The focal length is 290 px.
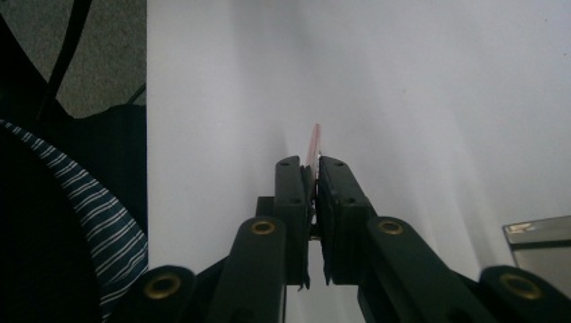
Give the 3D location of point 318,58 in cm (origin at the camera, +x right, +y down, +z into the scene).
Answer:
(1.8, -5.5, 15.6)

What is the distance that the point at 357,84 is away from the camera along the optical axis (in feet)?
0.501

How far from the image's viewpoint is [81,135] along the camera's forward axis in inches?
9.16

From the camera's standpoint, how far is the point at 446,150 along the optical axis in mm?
145

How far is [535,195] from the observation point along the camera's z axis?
141 mm

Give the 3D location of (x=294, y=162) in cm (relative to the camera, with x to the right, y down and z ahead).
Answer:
(0.3, 0.0, 9.7)

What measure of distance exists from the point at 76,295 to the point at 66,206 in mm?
56

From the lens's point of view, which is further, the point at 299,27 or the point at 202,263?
the point at 299,27

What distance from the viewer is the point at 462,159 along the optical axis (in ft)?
0.471

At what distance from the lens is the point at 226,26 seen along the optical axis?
158 mm

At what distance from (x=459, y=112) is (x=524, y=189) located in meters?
0.048

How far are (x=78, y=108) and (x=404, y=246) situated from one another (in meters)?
1.010

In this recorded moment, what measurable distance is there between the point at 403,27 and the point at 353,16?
0.098 feet

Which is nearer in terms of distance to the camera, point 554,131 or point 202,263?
point 202,263

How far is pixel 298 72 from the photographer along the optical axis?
0.152m

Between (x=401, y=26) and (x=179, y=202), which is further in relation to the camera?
(x=401, y=26)

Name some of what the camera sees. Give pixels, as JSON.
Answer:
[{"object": "thin pink strip", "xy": [313, 143]}]

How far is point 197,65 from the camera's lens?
0.486ft
